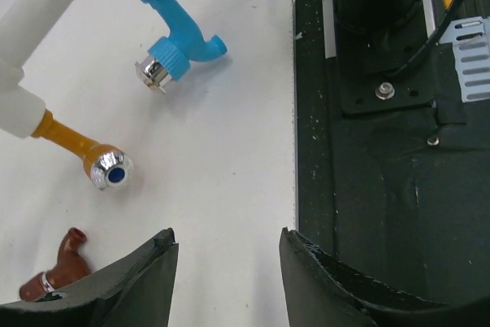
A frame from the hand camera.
### A laser rangefinder at the camera fires one pulse that strikes both the pipe at 28,19 and the brown faucet at 71,268. Does the reflection off the pipe at 28,19 come back earlier?
yes

### If the brown faucet at 71,268 tows the blue faucet at 167,63 behind it, which way is the pair heading in the image, left or right?
left

### Which way, leftward or rightward in the camera's view, must the brown faucet at 71,268 be slid to knock into the blue faucet at 167,63?
rightward

### If the pipe at 28,19 were slid straight up to the top edge of the photo, would it still be in the right half?
no

### Suppose the pipe at 28,19 and a cup placed at the exact middle of the image trade positions. Which way does the pipe at 28,19 travel, left or right?
right

### If this scene were split into depth-ordered layers for compositing, would the layer for the brown faucet at 71,268 sit above the layer for the pipe at 28,19?
no

